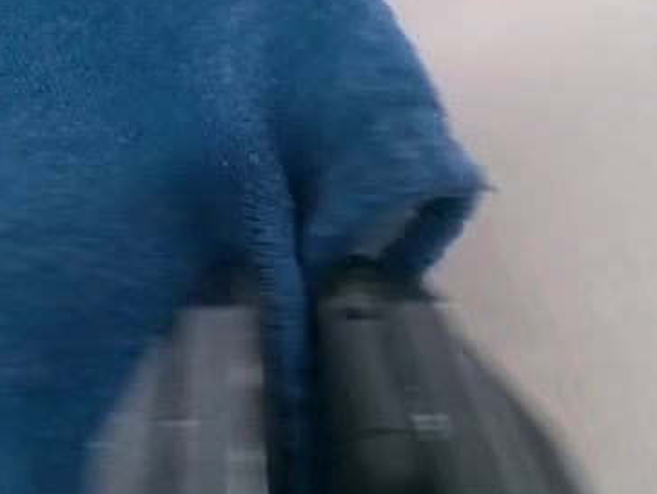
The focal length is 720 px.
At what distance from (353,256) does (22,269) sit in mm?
41

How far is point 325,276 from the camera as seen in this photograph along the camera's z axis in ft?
0.275

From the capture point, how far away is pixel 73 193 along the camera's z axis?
9.2 centimetres

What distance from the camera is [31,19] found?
0.102 metres

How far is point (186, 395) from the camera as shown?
6.5cm

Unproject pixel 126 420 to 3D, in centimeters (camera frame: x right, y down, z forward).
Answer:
(-1.9, 1.6, 6.6)

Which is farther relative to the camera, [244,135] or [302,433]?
[244,135]

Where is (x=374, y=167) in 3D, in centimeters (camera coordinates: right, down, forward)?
(0.6, -1.0, 9.2)

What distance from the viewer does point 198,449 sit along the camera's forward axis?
0.061m

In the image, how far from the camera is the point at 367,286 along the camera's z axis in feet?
0.262

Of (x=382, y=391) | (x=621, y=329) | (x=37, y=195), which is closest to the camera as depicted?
(x=382, y=391)

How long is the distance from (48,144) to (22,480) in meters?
0.044

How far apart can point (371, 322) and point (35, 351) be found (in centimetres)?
4.1

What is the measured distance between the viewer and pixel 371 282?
8.1 centimetres

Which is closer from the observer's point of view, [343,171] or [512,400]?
[512,400]

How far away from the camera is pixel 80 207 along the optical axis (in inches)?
3.58

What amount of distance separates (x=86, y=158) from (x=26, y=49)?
2.1cm

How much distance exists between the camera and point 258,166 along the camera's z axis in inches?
3.76

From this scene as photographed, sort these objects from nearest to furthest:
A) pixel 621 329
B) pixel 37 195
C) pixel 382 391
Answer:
pixel 382 391 < pixel 37 195 < pixel 621 329

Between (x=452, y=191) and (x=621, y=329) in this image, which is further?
(x=621, y=329)

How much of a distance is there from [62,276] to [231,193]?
0.95 inches

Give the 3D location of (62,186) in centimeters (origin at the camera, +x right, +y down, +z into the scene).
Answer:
(-3.5, -0.8, 9.2)

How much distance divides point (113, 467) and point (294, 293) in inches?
1.22
